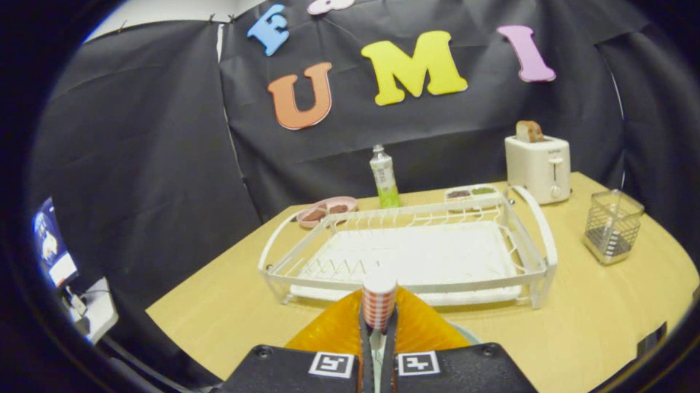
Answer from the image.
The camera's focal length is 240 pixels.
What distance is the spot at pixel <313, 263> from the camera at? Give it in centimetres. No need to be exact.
45 cm
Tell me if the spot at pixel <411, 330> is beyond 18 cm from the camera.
Nope
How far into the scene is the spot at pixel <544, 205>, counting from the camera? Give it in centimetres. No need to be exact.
44 cm
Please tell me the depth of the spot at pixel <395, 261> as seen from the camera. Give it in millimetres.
398 mm
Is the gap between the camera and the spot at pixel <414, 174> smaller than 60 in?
Yep
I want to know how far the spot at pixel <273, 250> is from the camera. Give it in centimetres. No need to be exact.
57 cm
